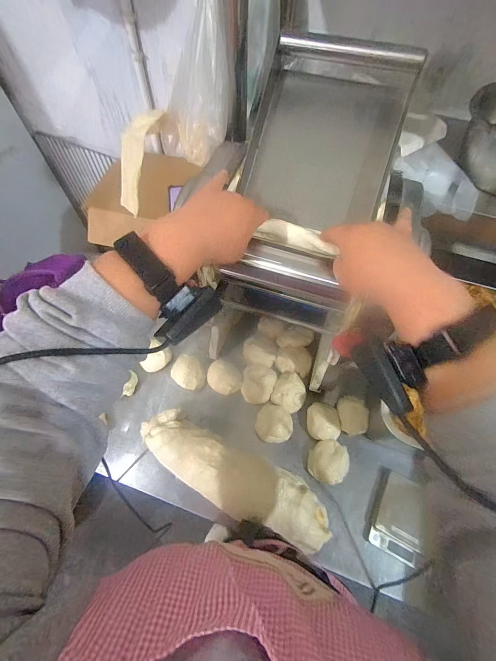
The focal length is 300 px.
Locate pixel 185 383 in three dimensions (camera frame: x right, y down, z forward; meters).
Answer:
(-0.124, 0.106, 0.603)

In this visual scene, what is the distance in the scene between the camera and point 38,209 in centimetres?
111.2

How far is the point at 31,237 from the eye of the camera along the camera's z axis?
1.133 metres

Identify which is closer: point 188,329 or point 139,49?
point 188,329

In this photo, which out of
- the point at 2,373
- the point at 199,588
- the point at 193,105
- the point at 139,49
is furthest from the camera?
the point at 139,49

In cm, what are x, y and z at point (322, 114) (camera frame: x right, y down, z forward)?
(10.1, -29.5, 41.2)

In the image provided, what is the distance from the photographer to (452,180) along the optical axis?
478 millimetres

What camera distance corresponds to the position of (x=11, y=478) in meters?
0.192

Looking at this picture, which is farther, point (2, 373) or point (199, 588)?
point (199, 588)

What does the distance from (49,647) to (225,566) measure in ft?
0.422

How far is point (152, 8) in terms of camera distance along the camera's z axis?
623 mm

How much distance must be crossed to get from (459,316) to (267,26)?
0.562 meters

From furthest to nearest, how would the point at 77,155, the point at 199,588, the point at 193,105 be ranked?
the point at 77,155
the point at 193,105
the point at 199,588

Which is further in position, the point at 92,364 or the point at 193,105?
the point at 193,105

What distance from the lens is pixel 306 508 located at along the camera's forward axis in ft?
1.565

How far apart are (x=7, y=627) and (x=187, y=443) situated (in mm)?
354

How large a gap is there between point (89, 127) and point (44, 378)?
1.016 metres

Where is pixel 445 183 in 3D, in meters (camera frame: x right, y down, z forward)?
(0.312, -0.232, 0.476)

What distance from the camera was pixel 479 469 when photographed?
0.209 meters

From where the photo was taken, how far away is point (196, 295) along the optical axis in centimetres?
29.0

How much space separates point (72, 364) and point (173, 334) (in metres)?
0.085

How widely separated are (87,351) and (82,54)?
924 mm

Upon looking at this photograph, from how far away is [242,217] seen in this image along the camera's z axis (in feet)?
1.026
